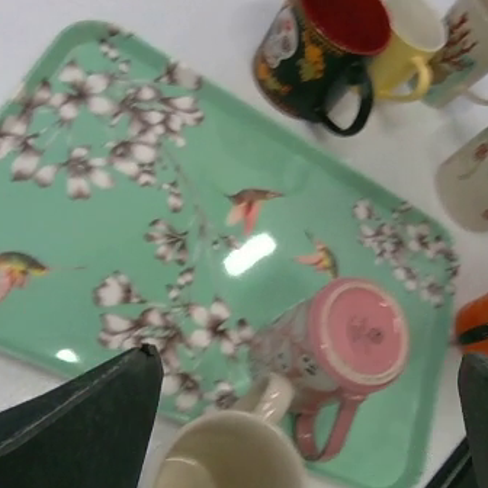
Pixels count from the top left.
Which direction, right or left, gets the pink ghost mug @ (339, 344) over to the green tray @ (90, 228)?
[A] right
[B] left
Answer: [B] left
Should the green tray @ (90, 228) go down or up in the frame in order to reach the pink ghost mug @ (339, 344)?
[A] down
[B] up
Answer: [A] down
